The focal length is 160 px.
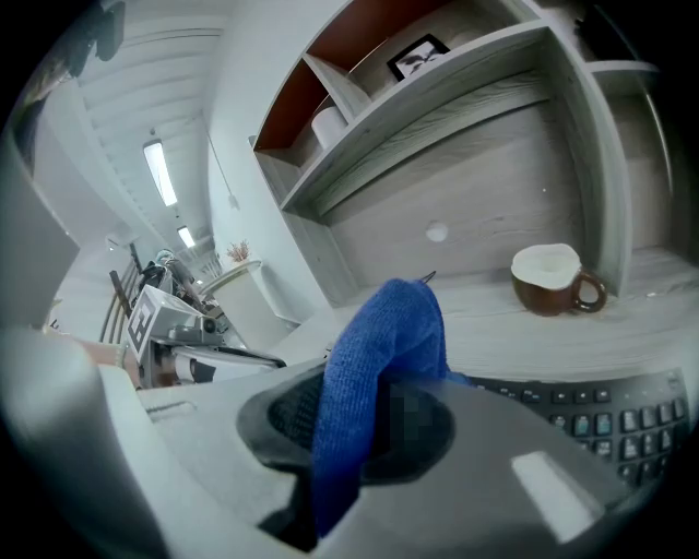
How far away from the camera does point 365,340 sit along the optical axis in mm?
81

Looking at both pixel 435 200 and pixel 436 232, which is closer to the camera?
pixel 435 200

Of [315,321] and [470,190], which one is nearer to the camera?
[470,190]

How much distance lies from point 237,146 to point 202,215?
290.5 centimetres

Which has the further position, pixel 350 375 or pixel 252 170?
pixel 252 170

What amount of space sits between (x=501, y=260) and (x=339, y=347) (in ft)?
1.23

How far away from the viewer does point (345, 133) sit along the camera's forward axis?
0.21 metres

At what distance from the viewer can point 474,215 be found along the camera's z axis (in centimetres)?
26.8

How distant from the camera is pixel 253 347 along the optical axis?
0.99 meters

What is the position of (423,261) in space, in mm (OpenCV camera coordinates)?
(183, -45, 391)

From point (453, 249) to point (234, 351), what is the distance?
1.405ft

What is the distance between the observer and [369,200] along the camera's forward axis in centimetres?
39.9

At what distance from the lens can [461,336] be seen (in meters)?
0.20

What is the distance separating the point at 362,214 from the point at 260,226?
0.90 meters

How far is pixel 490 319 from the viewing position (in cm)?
19.2

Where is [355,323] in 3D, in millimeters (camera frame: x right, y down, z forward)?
(3, 25, 92)

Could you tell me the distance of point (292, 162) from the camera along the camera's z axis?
18.08 inches

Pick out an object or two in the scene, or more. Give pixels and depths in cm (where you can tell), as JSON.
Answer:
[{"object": "cup", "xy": [555, 281]}, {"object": "blue cloth", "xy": [366, 382], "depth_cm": 7.2}]
